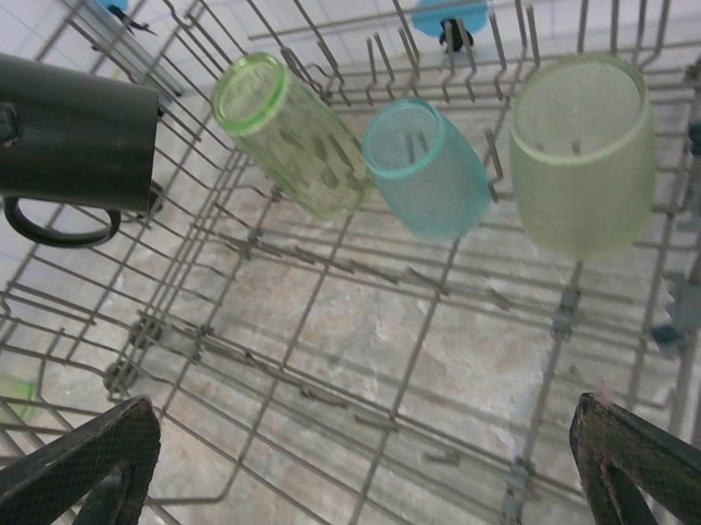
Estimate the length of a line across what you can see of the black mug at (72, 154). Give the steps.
Physical size ≈ 11.1 cm
Endpoints: (65, 246), (80, 73)
Size in pixels = √((80 − 65)² + (246 − 73)²) = 174 px
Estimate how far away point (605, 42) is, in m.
0.405
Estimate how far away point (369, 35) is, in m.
0.545
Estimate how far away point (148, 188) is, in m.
0.256
